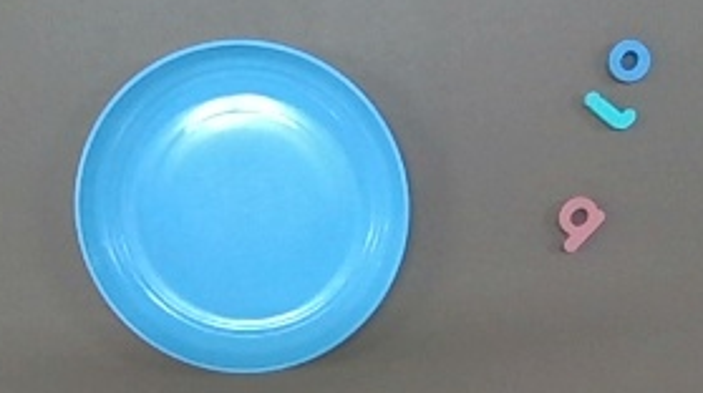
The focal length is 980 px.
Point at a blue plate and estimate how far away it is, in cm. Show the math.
Position in the image: (240, 205)
Opposite edges: (124, 87), (361, 324)
Apparent span = √((361 - 124)² + (324 - 87)²) = 335 px
Real span ≈ 19.8 cm
Depth = focal length × real span / apparent span = 980 × 19.8 / 335 = 57.9 cm
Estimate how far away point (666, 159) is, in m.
0.602
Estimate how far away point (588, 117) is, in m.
0.597
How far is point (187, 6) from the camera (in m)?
0.581
